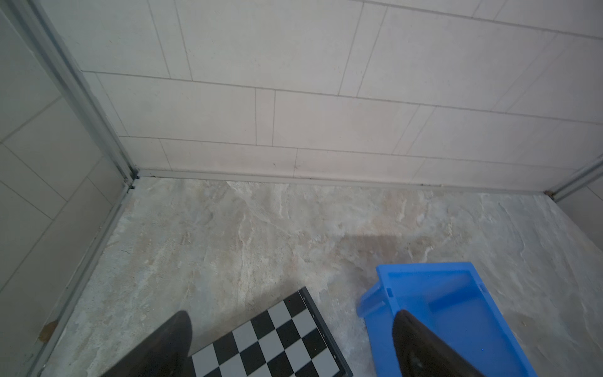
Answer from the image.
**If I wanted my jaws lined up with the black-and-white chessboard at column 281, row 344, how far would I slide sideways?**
0.019 m left

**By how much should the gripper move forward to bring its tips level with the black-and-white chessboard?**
0.105 m

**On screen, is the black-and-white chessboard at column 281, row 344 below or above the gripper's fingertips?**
below

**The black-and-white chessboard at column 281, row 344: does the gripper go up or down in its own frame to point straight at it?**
down

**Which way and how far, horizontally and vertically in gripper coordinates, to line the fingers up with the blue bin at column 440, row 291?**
0.249 m right and 0.217 m down

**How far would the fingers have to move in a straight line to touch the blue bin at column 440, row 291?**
0.380 m

